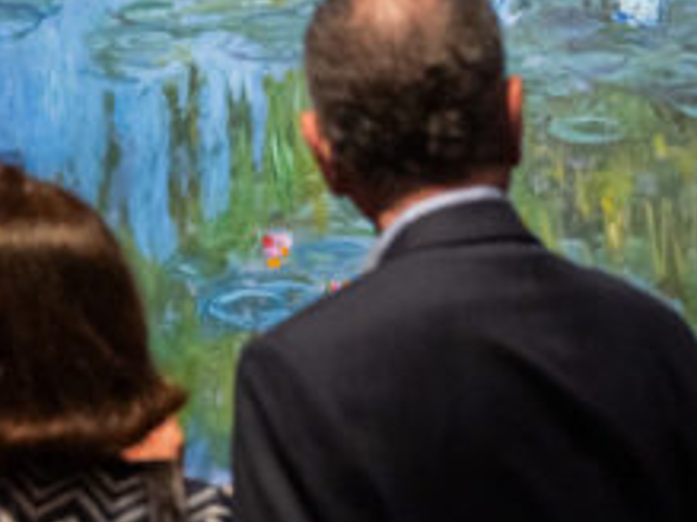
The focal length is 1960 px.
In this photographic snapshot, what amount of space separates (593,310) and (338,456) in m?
0.29

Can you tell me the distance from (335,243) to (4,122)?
2.28 ft

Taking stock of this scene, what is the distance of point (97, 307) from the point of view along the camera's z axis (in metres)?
1.86

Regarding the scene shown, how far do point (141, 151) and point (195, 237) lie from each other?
0.20m

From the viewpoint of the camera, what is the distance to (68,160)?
3822 mm

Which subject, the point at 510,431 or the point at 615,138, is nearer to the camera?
the point at 510,431

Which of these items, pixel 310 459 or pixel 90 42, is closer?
pixel 310 459

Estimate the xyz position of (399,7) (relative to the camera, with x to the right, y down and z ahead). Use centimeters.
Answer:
(5, -24, 188)

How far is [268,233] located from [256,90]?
285 millimetres

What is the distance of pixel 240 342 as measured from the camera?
12.7 ft

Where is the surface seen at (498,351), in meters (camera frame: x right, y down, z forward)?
(0.14, 0.08, 1.80)

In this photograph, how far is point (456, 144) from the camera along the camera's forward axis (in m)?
1.87

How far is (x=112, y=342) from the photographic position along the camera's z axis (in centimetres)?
187

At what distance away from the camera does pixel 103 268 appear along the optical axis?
6.13 feet

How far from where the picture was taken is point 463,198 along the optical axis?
1.87m

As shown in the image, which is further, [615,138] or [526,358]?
[615,138]

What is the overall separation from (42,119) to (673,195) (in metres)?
1.27

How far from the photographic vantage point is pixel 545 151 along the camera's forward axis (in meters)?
3.93

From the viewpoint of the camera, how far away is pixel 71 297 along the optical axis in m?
1.85

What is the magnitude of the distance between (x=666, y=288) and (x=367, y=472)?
2.28 metres

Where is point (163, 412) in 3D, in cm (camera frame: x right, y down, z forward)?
(-18, 14, 188)
